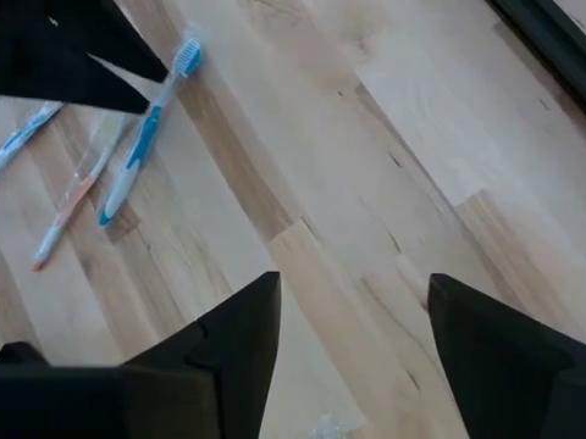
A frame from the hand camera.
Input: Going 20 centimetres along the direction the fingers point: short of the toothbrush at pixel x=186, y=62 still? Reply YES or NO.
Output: YES
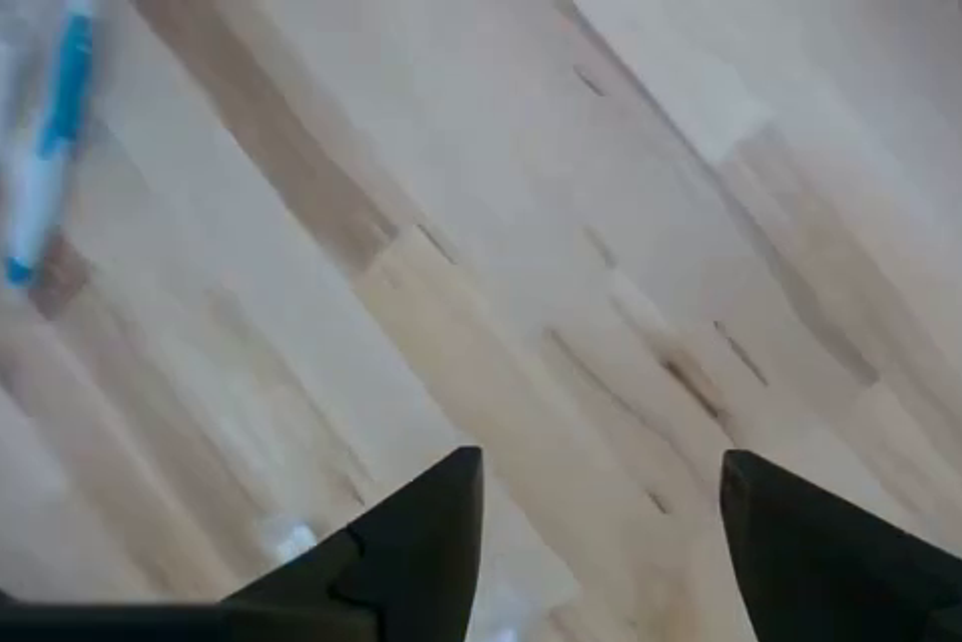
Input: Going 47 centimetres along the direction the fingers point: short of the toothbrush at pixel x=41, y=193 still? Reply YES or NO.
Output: NO
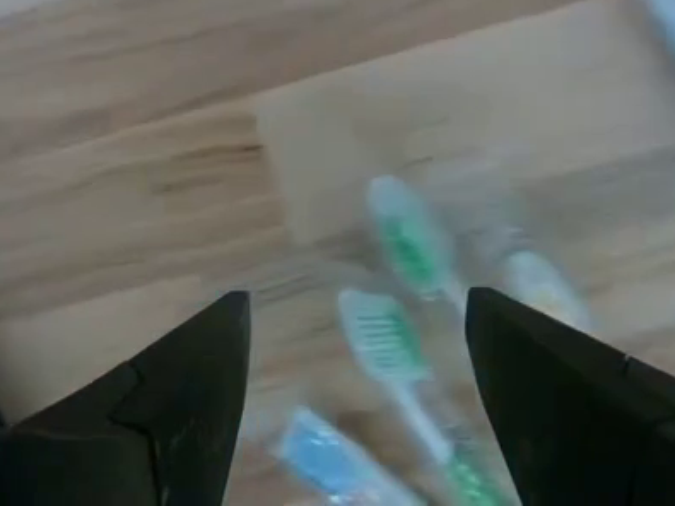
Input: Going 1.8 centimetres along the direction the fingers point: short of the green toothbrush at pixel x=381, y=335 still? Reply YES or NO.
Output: YES
